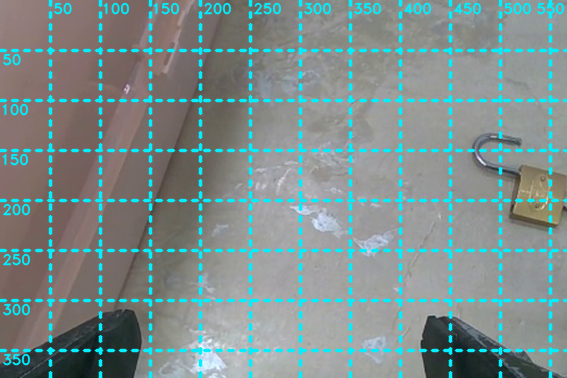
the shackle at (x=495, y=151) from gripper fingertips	29 cm.
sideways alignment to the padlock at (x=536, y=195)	Right by 16 cm.
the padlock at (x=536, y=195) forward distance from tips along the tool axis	18 cm.
